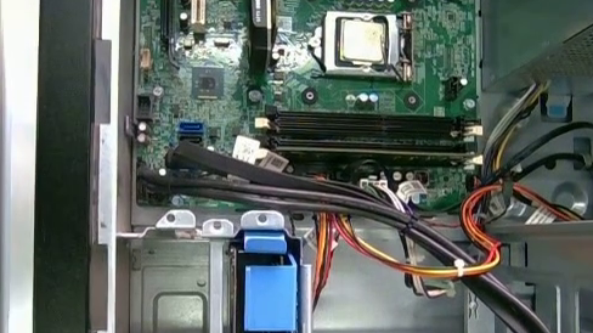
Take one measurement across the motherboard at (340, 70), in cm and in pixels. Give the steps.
Actual span: about 24.4 cm
Endpoints: (136, 70), (475, 70)
Apparent span = 475 - 136 = 339 px
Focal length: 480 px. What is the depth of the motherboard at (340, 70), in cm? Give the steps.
Distance from the camera = focal length * actual span / apparent span = 480 * 24.4 / 339 = 34.5 cm
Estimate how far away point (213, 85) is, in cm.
33.1
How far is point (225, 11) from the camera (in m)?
0.334
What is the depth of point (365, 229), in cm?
35.5
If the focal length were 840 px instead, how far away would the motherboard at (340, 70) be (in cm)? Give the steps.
Distance from the camera = focal length * actual span / apparent span = 840 * 24.4 / 339 = 60.5 cm
